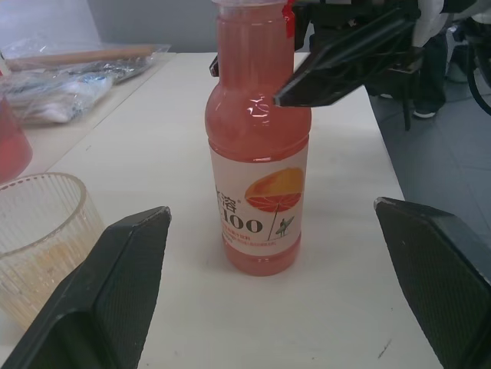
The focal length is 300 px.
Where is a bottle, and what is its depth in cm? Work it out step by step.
Pixel: (258, 138)
Edges: (209, 137), (308, 137)
Span in pixels = 308 - 209 = 99 px
True span: about 5.5 cm
Distance from the camera = focal length * true span / span in pixels = 300 * 5.5 / 99 = 16.7 cm
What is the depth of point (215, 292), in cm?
21.4
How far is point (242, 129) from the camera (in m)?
0.16
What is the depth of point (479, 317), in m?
0.06
